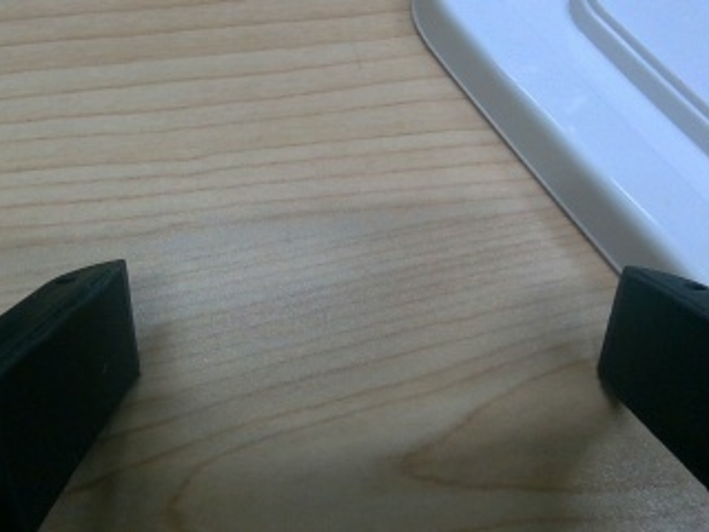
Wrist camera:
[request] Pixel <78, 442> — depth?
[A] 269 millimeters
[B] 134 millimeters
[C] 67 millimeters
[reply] [C]
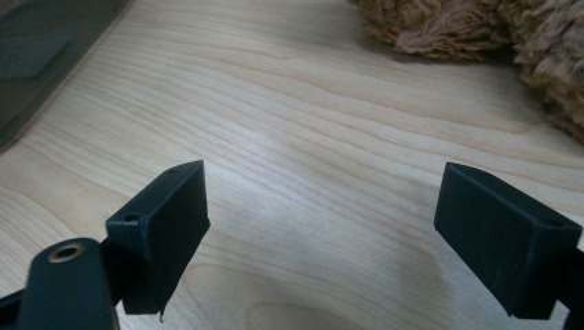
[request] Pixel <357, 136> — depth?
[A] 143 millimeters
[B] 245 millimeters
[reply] [A]
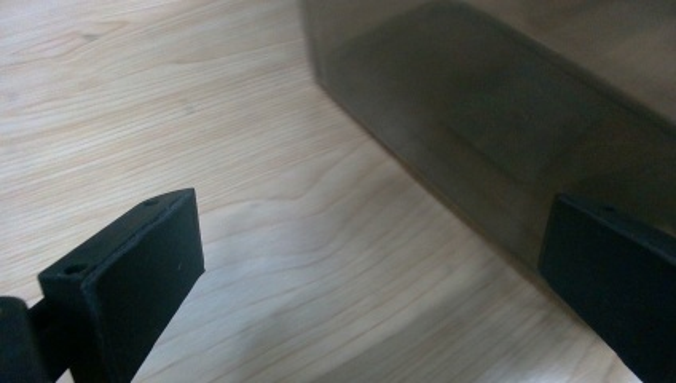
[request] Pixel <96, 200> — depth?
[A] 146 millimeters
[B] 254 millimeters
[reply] [A]
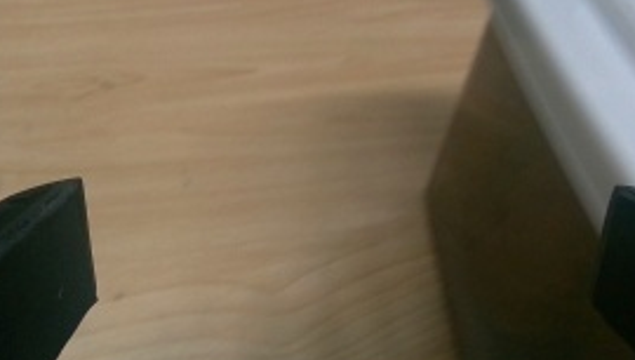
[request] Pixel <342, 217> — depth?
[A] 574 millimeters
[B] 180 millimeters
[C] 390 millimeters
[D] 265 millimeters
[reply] [D]
